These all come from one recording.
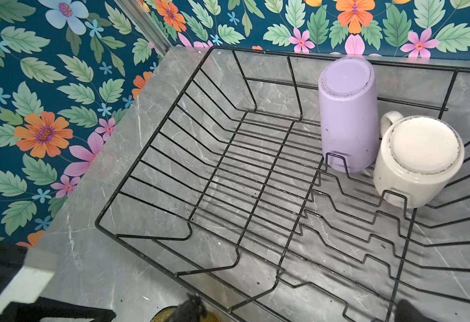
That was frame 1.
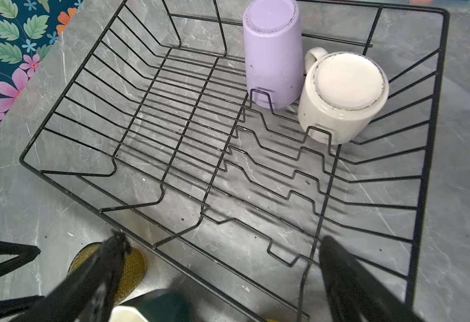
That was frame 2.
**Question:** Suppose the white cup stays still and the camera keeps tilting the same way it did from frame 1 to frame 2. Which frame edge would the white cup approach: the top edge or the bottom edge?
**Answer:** the top edge

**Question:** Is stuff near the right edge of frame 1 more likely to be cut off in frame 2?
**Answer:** no

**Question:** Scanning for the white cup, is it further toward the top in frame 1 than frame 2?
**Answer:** no

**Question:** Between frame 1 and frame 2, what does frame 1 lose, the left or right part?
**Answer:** right

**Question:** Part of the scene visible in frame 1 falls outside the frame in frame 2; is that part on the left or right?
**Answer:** left

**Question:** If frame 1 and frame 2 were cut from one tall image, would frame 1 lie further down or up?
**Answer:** up

